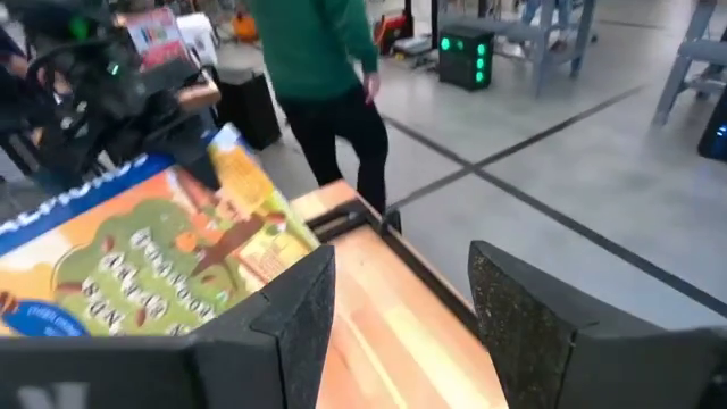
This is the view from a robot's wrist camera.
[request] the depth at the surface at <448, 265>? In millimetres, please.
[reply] 1871 mm
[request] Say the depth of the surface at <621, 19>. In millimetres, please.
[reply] 4558 mm
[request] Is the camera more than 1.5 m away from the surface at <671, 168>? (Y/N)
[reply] Y
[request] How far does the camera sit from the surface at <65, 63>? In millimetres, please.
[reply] 315 mm
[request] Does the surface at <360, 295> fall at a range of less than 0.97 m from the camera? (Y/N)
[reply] Y
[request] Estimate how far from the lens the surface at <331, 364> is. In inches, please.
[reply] 22.8 in
